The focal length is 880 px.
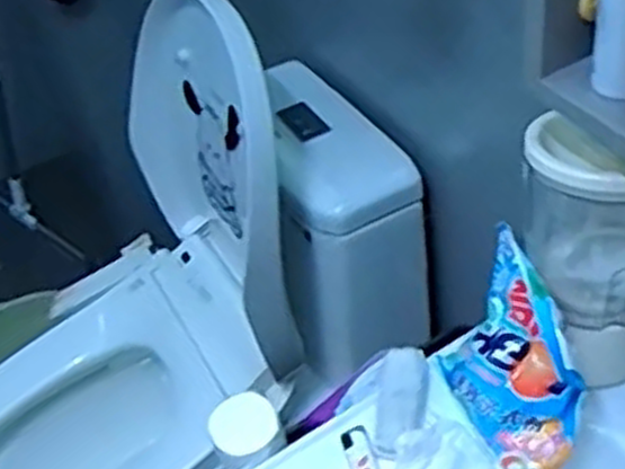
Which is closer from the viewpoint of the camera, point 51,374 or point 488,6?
point 488,6

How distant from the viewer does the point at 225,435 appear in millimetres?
811

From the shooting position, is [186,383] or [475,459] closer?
[475,459]

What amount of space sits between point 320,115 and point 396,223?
20.0 centimetres

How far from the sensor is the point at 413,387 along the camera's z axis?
2.513ft

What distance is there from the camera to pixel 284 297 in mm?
1144

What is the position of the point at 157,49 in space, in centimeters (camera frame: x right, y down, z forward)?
(-20.6, -24.9, 118.5)

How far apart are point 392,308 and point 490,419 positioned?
496 mm

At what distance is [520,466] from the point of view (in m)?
0.713

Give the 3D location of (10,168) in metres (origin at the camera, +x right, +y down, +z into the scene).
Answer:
(-0.775, -0.179, 2.396)

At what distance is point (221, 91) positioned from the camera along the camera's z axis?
108.4 cm

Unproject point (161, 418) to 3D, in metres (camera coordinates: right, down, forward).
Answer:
(-0.226, 0.279, 1.439)

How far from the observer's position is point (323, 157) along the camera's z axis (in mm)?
1135

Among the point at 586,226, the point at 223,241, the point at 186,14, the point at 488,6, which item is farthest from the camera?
the point at 223,241

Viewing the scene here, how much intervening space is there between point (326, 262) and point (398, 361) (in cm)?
35.2

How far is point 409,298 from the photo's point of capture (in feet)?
3.985

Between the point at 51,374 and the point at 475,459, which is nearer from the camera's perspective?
the point at 475,459

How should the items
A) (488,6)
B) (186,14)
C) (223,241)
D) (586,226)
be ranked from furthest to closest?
(223,241), (186,14), (488,6), (586,226)

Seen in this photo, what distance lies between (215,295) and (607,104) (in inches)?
35.66

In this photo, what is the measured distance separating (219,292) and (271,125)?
43.3 centimetres

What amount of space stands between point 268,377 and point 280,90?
0.383m

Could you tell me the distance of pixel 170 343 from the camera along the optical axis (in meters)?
1.429

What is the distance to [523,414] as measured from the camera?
0.709 m
